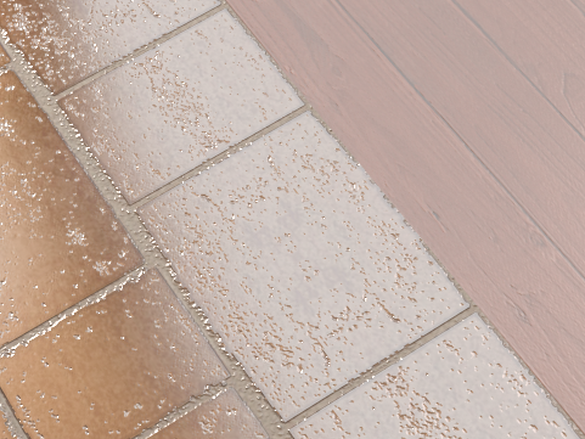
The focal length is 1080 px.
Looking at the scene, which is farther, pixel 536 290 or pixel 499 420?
pixel 536 290

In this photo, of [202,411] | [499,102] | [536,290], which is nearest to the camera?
[202,411]

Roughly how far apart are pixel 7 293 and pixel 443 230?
0.82 m

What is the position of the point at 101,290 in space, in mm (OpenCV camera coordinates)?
(-351, 129, 1965)

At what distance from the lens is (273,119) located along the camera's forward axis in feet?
7.06

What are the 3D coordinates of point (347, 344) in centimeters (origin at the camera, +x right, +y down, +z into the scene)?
(10, 22, 194)

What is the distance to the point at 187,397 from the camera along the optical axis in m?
1.88

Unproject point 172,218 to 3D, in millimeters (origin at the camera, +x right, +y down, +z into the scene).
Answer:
(-228, -3, 2042)

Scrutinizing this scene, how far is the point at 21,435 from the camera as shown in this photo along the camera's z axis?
1826 millimetres

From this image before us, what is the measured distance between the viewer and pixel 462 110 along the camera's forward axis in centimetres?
218

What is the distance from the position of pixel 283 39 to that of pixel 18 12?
1.83ft

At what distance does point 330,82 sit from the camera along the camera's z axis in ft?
7.22

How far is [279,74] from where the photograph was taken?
2204mm

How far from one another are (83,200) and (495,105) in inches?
32.4

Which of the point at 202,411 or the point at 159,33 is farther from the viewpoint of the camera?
the point at 159,33

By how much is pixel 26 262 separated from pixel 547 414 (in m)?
0.97

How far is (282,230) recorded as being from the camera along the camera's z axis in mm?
2039

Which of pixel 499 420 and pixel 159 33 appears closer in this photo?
pixel 499 420

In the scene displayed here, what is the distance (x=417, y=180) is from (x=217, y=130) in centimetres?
40

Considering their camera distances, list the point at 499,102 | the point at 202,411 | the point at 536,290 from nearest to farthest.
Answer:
1. the point at 202,411
2. the point at 536,290
3. the point at 499,102

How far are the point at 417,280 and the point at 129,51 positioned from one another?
2.47 ft

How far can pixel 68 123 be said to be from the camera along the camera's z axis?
2.13 m

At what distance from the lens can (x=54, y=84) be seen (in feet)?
7.13
